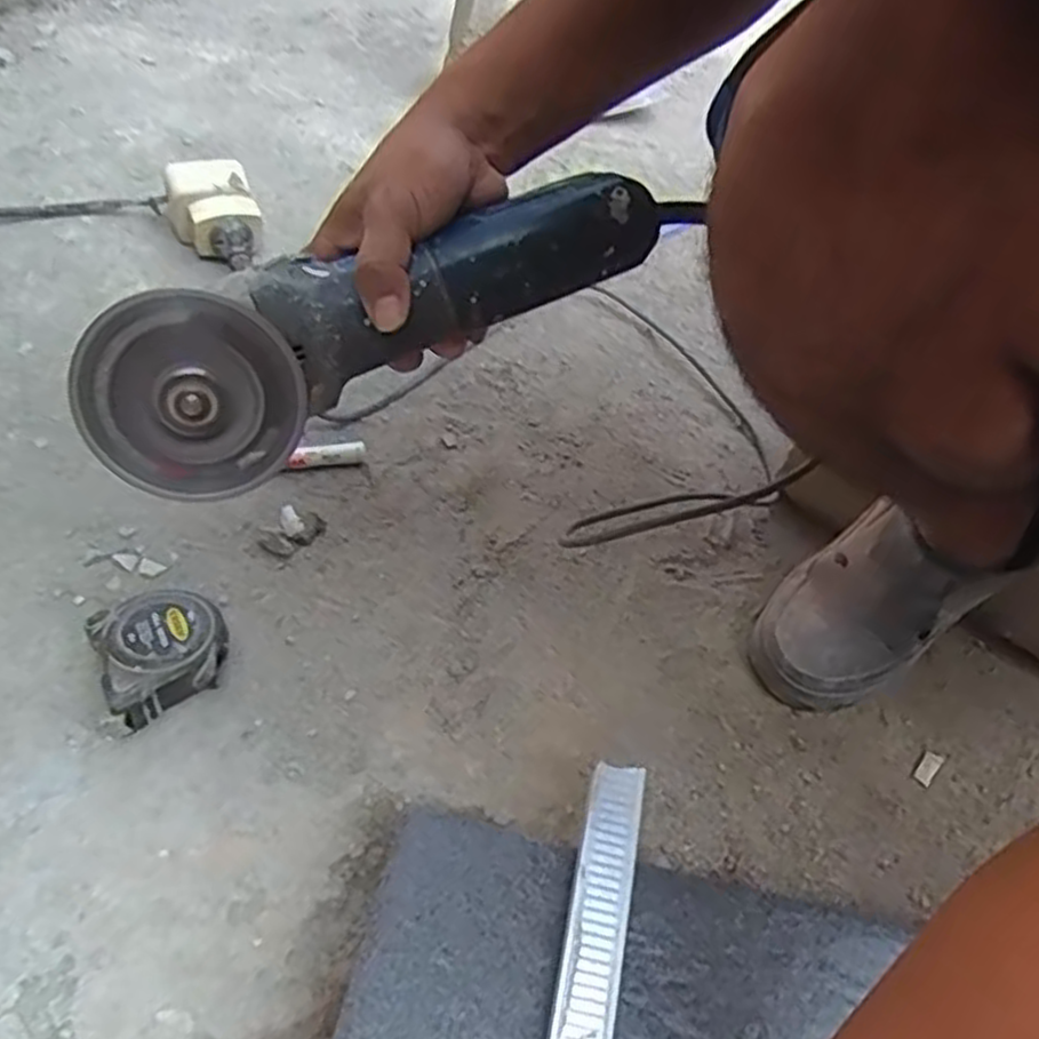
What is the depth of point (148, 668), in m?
0.48
